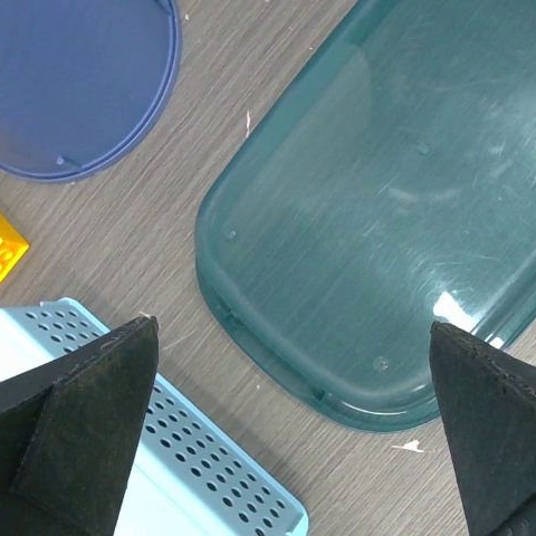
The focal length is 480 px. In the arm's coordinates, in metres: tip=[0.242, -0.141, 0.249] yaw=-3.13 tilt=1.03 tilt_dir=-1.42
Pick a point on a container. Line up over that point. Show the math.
Container: pixel (459, 145)
Spot straight below the gripper: (351, 334)
Error right in the image ≈ 0.066 m
Error up in the image ≈ 0.109 m
Image right, in the arm's axes = (cos(yaw), sin(yaw)) = (cos(-3.13), sin(-3.13)) = (-1.000, -0.012)
Image up, in the arm's axes = (-sin(yaw), cos(yaw)) = (0.012, -1.000)
Move = error right · image right + error up · image up = 0.066 · (-1.000, -0.012) + 0.109 · (0.012, -1.000) = (-0.065, -0.110) m
Goal = tip + move = (0.242, -0.141) + (-0.065, -0.110) = (0.177, -0.251) m
Length of the move = √((-0.065)² + (-0.110)²) = 0.128 m
Lined up to begin with (within 0.02 m)? 0.128 ≥ 0.02, so no
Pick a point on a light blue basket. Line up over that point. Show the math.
Light blue basket: pixel (200, 490)
Spot straight below the gripper: (351, 334)
Error right in the image ≈ -0.103 m
Error up in the image ≈ -0.103 m
Image right, in the arm's axes = (cos(yaw), sin(yaw)) = (cos(-3.13), sin(-3.13)) = (-1.000, -0.012)
Image up, in the arm's axes = (-sin(yaw), cos(yaw)) = (0.012, -1.000)
Move = error right · image right + error up · image up = -0.103 · (-1.000, -0.012) + (-0.103) · (0.012, -1.000) = (0.102, 0.104) m
Goal = tip + move = (0.242, -0.141) + (0.102, 0.104) = (0.344, -0.037) m
Length of the move = √(0.102² + 0.104²) = 0.146 m
Lined up to begin with (within 0.02 m)? 0.146 ≥ 0.02, so no
